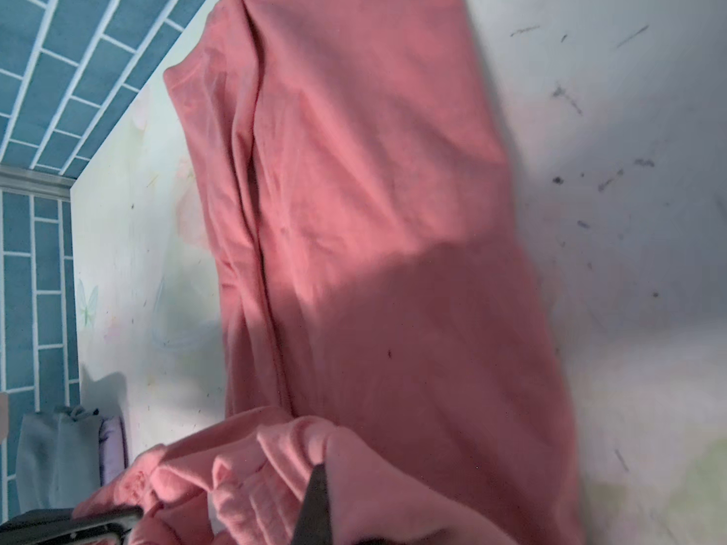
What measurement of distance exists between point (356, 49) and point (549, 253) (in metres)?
0.15

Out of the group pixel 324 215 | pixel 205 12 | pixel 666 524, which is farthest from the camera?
pixel 205 12

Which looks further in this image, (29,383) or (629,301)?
(29,383)

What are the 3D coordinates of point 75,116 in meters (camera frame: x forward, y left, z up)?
(0.452, 0.420, 0.213)

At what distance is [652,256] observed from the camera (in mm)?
133

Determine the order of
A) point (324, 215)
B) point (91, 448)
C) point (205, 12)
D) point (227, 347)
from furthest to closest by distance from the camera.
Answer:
point (91, 448) > point (205, 12) > point (227, 347) > point (324, 215)

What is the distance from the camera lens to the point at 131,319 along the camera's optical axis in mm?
390

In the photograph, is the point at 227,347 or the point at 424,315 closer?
the point at 424,315

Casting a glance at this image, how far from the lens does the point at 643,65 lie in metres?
0.14

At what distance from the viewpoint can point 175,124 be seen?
34.1 centimetres

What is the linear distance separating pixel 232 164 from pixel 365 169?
0.12 metres

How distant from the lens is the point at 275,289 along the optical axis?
23.5 centimetres

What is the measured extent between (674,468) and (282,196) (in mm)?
222

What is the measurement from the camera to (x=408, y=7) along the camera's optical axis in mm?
191

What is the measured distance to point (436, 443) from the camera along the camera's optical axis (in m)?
0.16

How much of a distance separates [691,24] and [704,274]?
8.2 cm

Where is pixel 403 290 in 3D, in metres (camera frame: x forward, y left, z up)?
(0.176, -0.020, -0.009)

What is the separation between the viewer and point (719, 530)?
0.391ft

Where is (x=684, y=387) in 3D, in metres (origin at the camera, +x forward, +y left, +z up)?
(0.126, -0.112, -0.038)

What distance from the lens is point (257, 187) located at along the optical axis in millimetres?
247

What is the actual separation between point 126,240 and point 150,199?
0.267 ft

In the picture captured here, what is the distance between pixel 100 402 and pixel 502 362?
0.56 m
